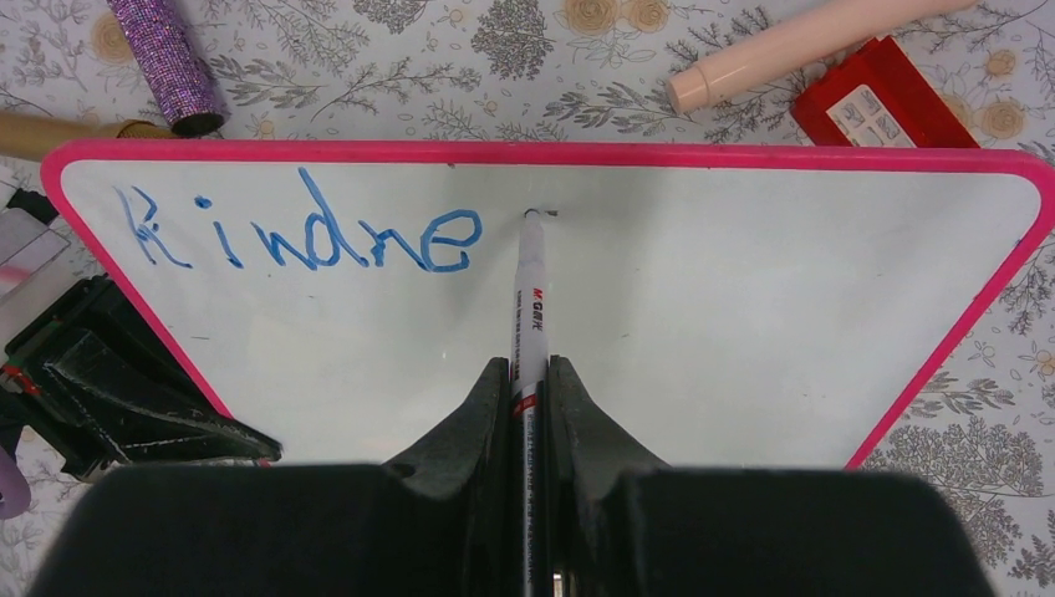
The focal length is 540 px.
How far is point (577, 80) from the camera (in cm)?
38.8
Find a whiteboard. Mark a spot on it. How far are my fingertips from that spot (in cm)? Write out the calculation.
Where the fingertips would meet: pixel (529, 371), depth ≈ 14.9 cm
Whiteboard: pixel (770, 273), depth ≈ 19.9 cm
Forward = object depth − fingertip depth = 19.9 − 14.9 = 5.0 cm
Right of the fingertips ≈ 8.9 cm
Down from the fingertips ≈ -3.0 cm
Total distance = √(forward² + right² + down²) = √(5.0² + 8.9² + (-3.0)²) = 10.6 cm
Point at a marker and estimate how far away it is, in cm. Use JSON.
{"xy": [529, 361], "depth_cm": 12.5}
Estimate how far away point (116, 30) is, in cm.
40.6
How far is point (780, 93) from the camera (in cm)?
38.0
